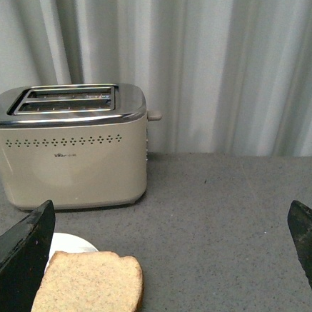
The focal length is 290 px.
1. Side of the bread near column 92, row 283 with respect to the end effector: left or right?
I'm going with left.
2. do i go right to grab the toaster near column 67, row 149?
Nope
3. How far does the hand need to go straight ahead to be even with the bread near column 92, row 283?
Close to 14 cm.
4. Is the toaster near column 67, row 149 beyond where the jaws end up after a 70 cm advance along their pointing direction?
Nope
